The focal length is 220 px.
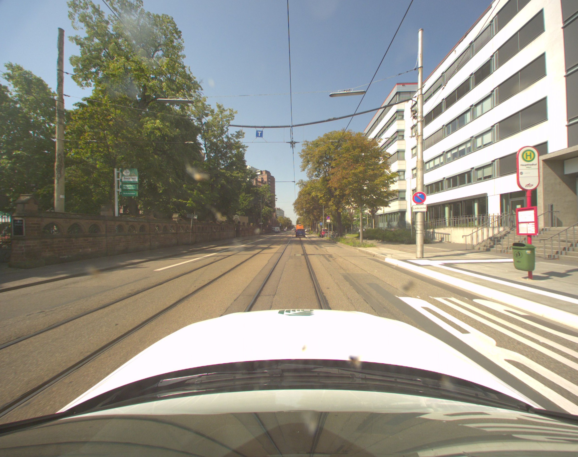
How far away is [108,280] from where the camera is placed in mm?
6965

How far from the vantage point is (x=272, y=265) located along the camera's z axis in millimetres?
9270

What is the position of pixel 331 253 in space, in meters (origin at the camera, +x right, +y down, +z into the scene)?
(2.45, 1.65, 13.59)

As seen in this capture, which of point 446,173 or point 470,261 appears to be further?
point 446,173

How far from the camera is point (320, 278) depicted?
22.0ft

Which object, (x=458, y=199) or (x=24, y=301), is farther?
(x=458, y=199)

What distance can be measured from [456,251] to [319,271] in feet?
33.1

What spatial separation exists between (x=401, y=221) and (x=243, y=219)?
112 feet

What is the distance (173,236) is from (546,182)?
26.3 meters

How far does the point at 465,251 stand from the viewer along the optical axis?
40.6ft

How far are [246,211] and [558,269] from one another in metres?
52.0

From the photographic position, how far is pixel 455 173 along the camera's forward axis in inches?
939

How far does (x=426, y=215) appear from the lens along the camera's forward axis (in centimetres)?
2918

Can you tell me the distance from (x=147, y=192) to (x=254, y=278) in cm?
2206

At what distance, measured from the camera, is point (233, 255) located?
1306 centimetres

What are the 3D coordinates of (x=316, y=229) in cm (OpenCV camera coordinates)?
(627, 73, 5726)

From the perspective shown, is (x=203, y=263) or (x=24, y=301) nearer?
(x=24, y=301)

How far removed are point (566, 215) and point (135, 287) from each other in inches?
868

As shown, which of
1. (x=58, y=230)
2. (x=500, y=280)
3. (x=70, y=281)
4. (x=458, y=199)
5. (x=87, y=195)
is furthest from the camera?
(x=458, y=199)

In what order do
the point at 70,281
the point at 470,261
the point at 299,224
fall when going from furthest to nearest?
1. the point at 299,224
2. the point at 470,261
3. the point at 70,281

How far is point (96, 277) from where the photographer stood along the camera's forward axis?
748 centimetres

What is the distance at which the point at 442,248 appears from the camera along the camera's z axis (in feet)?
47.6

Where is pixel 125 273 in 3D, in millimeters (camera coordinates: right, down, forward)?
(-6356, 1708, 8195)
